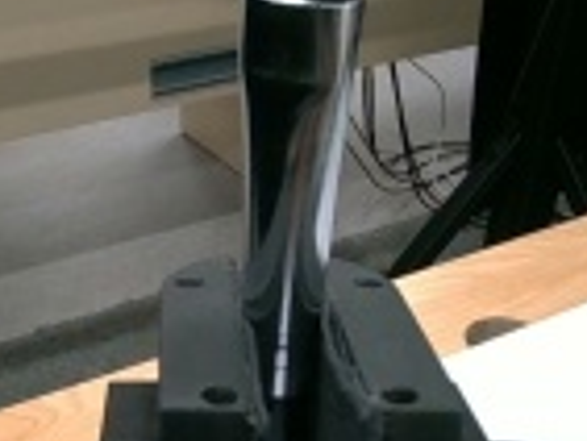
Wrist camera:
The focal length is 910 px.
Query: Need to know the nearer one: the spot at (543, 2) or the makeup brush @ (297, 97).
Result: Should be the makeup brush @ (297, 97).
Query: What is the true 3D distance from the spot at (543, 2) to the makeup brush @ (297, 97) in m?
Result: About 1.50 m, straight-line.
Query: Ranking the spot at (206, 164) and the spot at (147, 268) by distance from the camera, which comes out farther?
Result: The spot at (206, 164).
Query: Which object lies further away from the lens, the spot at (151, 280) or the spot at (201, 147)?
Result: The spot at (201, 147) is further away.
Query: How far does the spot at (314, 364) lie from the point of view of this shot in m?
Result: Around 0.09 m.
